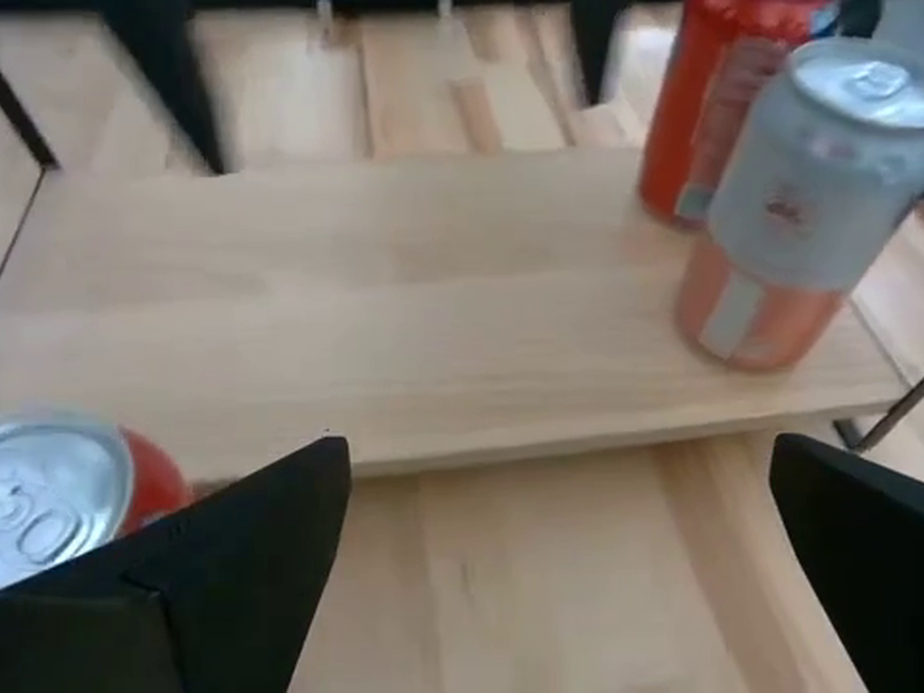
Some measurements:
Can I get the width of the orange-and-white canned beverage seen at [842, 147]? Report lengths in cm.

About 6.4cm, judging by the image.

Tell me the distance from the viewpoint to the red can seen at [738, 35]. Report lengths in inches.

10.2in or so.

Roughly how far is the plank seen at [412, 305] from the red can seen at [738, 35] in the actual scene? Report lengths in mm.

Just about 183mm.

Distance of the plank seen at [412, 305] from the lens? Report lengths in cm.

About 29.8cm from the camera.

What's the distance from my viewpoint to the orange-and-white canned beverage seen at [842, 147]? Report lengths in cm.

The orange-and-white canned beverage seen at [842, 147] sits about 19.9cm away.

